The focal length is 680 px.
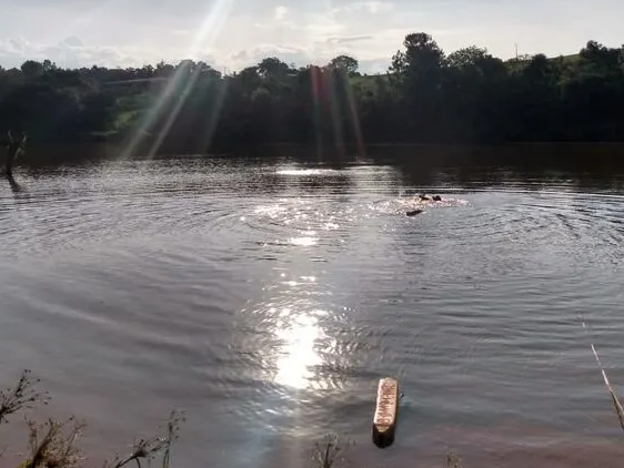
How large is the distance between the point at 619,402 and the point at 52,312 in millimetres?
11937

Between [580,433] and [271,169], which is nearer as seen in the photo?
[580,433]

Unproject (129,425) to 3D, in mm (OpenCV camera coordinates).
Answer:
(-2742, 2874, 10156)

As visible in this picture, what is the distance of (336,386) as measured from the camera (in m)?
11.6

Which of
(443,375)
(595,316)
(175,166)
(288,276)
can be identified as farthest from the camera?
(175,166)

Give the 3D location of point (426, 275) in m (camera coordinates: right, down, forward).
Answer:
(3.11, 1.13, 18.60)

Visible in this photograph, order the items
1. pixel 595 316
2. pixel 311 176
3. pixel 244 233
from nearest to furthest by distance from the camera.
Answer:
pixel 595 316 → pixel 244 233 → pixel 311 176

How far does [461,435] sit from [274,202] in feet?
78.6

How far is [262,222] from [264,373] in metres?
15.0

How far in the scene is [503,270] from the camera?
18.9 metres

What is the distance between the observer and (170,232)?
2492 centimetres

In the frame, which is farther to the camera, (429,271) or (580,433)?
(429,271)

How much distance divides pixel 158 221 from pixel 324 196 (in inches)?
420

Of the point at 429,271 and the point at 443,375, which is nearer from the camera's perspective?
the point at 443,375

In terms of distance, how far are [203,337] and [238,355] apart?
124cm

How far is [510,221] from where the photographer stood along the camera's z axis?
1053 inches

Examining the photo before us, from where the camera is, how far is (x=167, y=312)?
50.9 feet

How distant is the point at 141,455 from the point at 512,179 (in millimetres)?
40546

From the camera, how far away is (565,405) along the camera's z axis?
10704mm

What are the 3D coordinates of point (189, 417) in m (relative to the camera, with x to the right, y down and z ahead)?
(-1.90, 2.84, 10.49)

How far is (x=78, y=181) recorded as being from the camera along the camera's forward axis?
44.9 m

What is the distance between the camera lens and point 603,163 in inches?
2124

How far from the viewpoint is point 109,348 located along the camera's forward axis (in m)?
13.4
